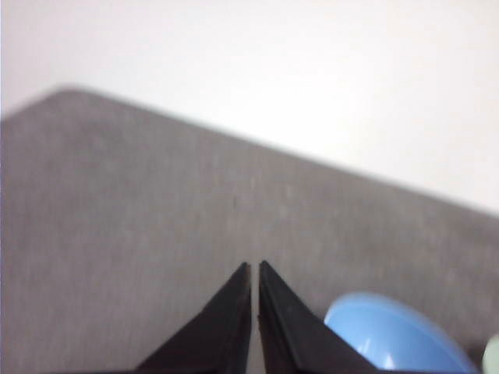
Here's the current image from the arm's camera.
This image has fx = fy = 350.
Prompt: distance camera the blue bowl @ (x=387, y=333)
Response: 32.8cm.

